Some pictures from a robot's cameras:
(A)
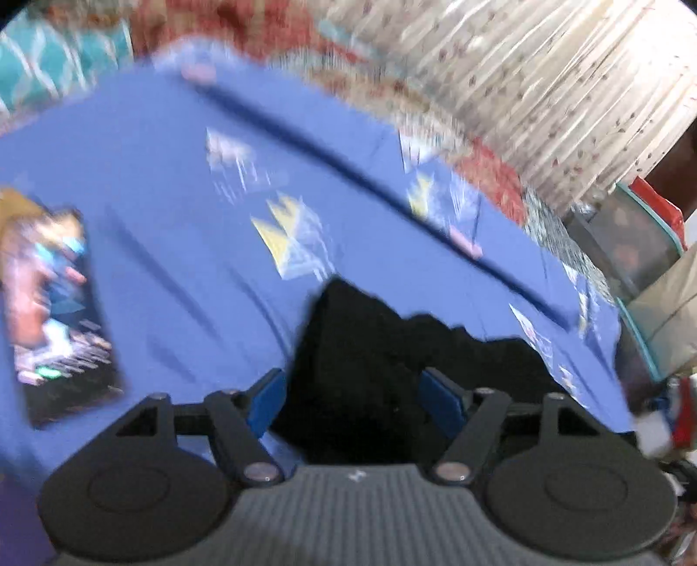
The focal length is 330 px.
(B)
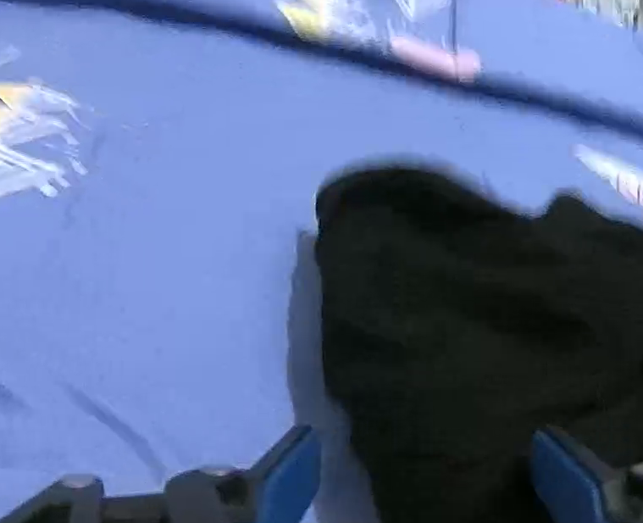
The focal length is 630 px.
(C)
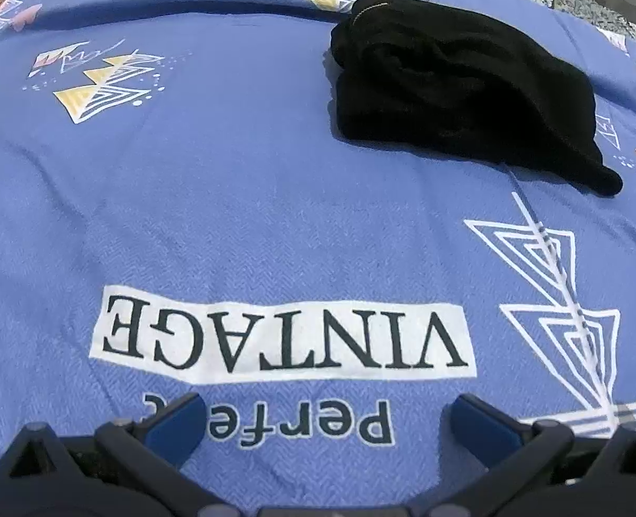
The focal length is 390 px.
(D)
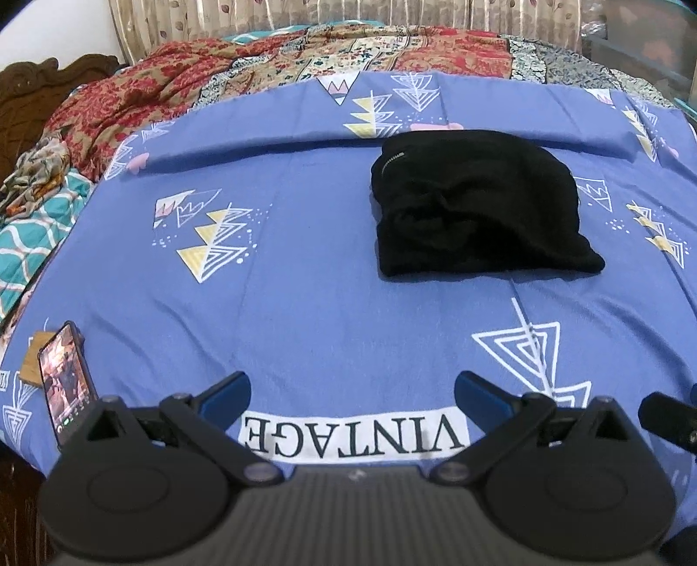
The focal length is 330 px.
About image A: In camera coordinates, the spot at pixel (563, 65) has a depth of 32.0 inches.
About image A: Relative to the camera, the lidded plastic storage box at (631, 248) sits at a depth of 35.9 inches.
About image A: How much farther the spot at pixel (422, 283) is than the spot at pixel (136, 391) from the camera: 10.9 inches.
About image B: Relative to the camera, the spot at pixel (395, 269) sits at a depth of 9.1 inches.
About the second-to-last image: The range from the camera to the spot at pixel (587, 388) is 5.6 inches.
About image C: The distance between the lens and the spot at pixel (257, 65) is 11.9 inches.
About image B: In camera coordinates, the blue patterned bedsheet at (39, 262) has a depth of 9.8 inches.
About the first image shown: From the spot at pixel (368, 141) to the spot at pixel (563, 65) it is 40.9 inches.
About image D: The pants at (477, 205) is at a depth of 9.6 inches.
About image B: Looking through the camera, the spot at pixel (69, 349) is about 8.7 inches away.
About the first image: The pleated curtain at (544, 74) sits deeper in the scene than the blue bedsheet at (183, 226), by 24.0 inches.
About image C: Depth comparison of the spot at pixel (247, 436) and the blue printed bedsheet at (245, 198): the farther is the blue printed bedsheet at (245, 198).
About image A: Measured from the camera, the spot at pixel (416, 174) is 22.3 inches away.
